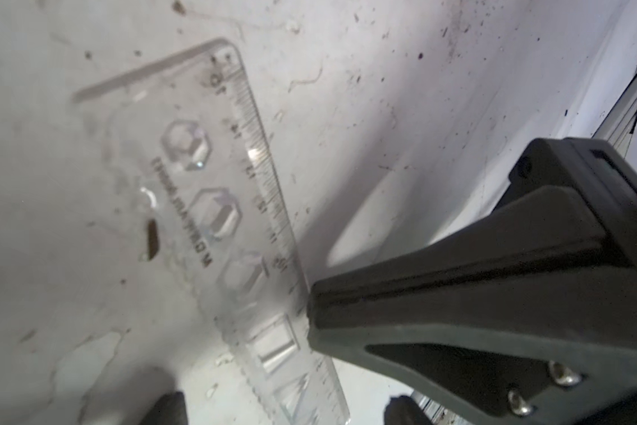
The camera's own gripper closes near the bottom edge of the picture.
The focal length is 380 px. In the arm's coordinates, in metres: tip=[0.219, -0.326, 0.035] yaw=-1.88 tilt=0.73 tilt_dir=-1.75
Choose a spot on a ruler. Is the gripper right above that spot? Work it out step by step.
Ruler: at (238, 197)
Going straight down, the gripper lands at: (242, 366)
Offset right in the picture ≈ 0.000 m
Offset up in the picture ≈ 0.050 m
Picture right, in the arm's axes = (cos(yaw), sin(yaw)) = (cos(-1.88), sin(-1.88)) = (-0.304, -0.953)
Picture up, in the arm's axes = (-sin(yaw), cos(yaw)) = (0.953, -0.304)
Move = offset right × picture right + offset up × picture up = 0.000 × (-0.304, -0.953) + 0.050 × (0.953, -0.304) = (0.048, -0.015) m
Target = tip + move = (0.219, -0.326) + (0.048, -0.015) = (0.267, -0.341) m
Length of the move = √(0.048² + (-0.015)²) = 0.050 m
Lined up (within 0.02 m)? 0.050 ≥ 0.02, so no
